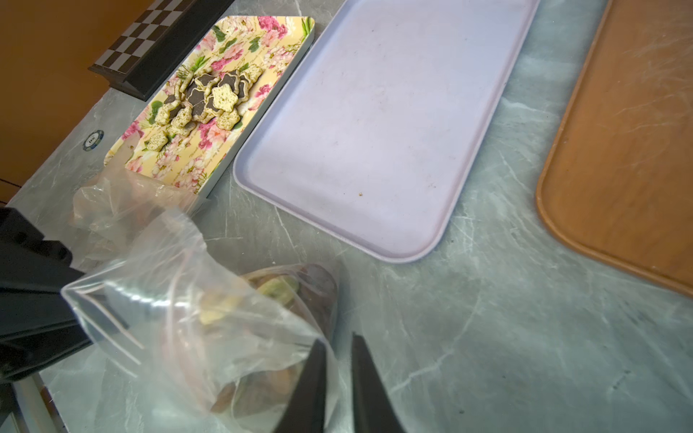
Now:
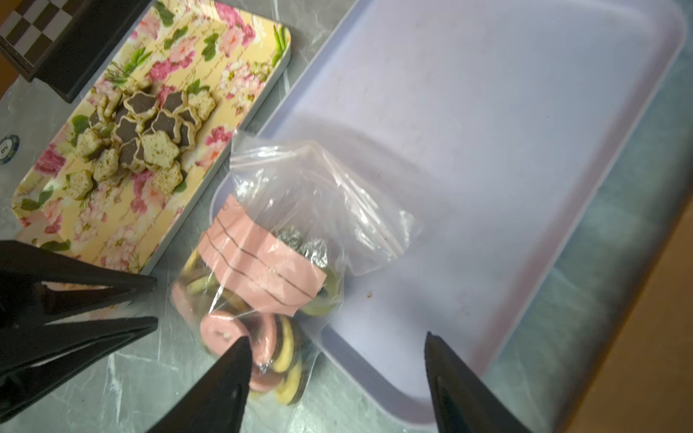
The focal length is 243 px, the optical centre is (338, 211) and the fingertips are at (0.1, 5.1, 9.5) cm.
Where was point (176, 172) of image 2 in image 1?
[235, 114]
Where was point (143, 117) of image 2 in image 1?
[210, 84]
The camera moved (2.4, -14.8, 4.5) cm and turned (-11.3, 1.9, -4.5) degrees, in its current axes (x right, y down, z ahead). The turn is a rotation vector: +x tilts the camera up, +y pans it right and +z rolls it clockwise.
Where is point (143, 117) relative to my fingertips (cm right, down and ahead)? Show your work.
Same point in image 1: (210, 84)
Lens distortion: small
Corrected for the turn = (210, 84) rotated by (11.3, -1.9, 4.5) degrees = (194, -1)
Disparity in y = -1 - 117 = -118 px
Pixels from centre = -1 - 211 = -212 px
Depth = (focal length × move down - pixels from centre × move ahead) / disparity = (243 × (-14.8) - (-212) × 4.5) / (-118) = (-3596.4 - (-954)) / (-118) = -2642.4 / (-118) = 22.4 cm
Right of the camera ≈ -18.0 cm
Down from the camera ≈ -8.1 cm
From the fingertips = (right, down, depth) - fingertips = (-18.0, -8.1, 22.4) - (0.1, 5.1, 9.5) = (-18.1, -13.2, 12.9) cm
Would closing now pinch that exact spot? no
